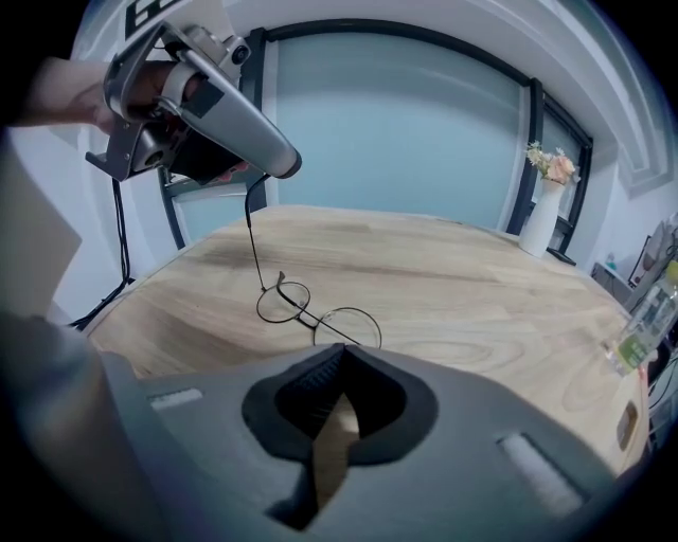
Locate the light wooden table and estimate the distance from the camera (cm).
x=455, y=276, 20 centimetres
